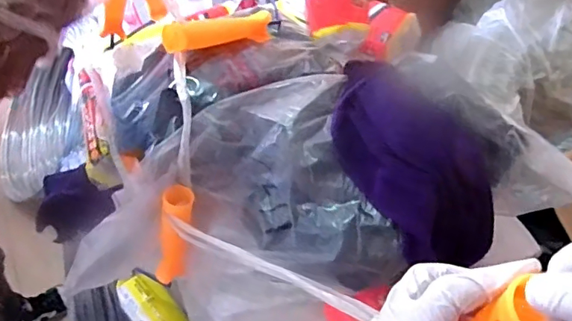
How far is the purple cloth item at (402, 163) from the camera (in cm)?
50.4
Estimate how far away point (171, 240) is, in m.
0.568
